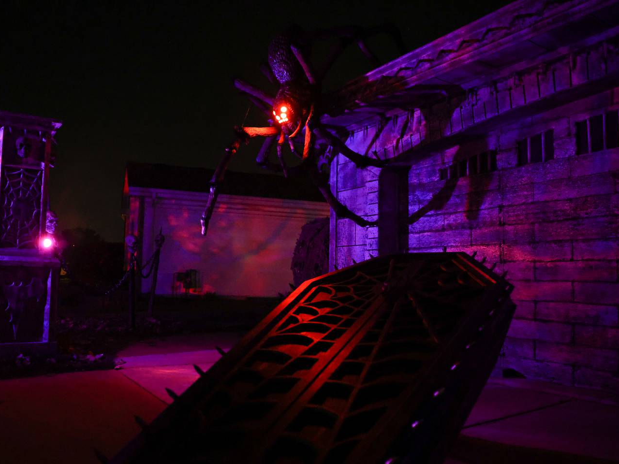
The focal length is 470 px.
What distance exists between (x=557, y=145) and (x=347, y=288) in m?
3.38

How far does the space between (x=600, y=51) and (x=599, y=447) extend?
11.9ft

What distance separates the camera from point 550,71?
5.00 m

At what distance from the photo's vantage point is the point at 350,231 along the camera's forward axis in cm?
769

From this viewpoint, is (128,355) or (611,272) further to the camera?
(128,355)

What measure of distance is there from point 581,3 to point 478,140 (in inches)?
78.1

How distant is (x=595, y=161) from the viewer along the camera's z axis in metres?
4.84

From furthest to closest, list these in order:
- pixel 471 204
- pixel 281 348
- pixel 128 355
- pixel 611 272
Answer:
pixel 128 355 → pixel 471 204 → pixel 611 272 → pixel 281 348

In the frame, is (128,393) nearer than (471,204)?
Yes

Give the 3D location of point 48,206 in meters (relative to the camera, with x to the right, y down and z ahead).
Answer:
(-3.69, -0.36, 6.56)

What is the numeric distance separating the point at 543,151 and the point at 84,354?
6.69m

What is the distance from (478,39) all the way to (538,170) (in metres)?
1.64

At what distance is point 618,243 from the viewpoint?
4.63 m

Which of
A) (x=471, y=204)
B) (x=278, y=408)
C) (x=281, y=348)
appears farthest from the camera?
(x=471, y=204)

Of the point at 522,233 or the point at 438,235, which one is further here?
the point at 438,235

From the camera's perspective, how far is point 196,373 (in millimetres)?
5823

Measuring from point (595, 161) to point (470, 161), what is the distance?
1.60 m

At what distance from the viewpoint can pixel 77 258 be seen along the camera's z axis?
23723mm

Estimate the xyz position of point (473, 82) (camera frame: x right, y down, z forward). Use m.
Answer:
(2.04, -1.86, 5.81)

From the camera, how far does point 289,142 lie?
7.31 m

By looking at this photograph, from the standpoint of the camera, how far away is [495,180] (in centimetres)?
582

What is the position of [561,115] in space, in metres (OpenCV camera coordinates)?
(2.79, -1.29, 5.18)

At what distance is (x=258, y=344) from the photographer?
8.66 ft
